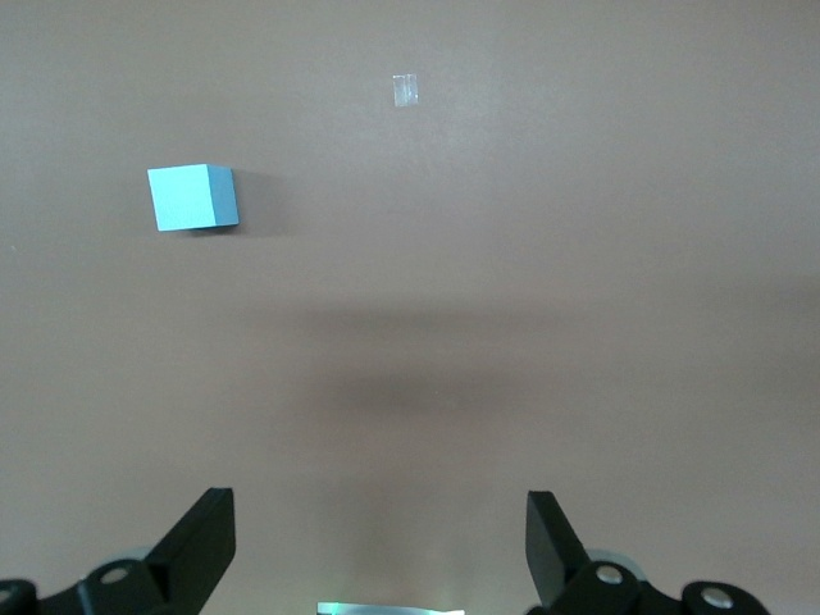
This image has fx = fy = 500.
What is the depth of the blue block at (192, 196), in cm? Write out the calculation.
Physical size ≈ 7.7 cm
Edge pixels: (154, 201), (233, 192)
Apparent size = √((233 - 154)² + (201 - 192)²) = 80 px
Distance = focal length × physical size / apparent size = 500 × 7.7 / 80 = 48.1 cm
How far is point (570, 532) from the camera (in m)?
0.123
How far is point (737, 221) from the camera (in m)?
0.530
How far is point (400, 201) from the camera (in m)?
0.538
